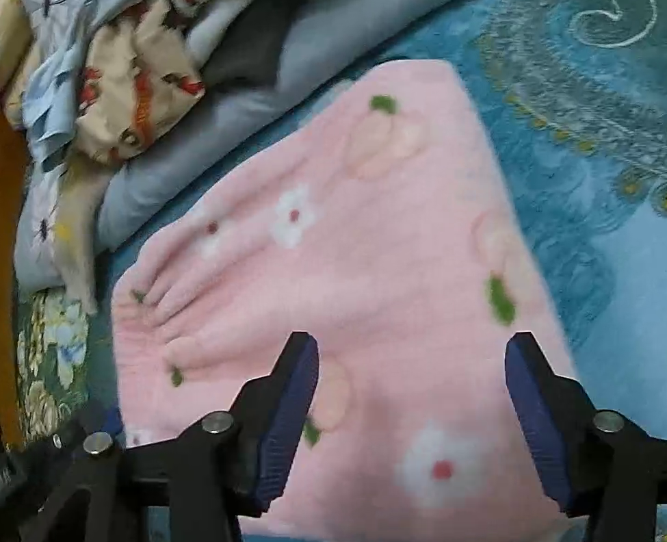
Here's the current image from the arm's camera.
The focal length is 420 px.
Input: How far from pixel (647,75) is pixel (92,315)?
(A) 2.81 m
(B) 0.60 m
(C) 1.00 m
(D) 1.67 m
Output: B
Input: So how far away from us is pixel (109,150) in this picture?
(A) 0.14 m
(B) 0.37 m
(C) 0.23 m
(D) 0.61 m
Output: B
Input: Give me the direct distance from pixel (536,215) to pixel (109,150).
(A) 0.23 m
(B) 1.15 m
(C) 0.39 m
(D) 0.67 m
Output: C
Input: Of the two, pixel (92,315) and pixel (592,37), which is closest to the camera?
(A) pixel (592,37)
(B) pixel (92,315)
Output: A
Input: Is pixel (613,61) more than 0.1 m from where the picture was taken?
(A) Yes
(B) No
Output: A
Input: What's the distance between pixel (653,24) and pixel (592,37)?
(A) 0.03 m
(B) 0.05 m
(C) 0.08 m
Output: B
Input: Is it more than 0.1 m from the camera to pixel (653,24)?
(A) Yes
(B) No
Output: A
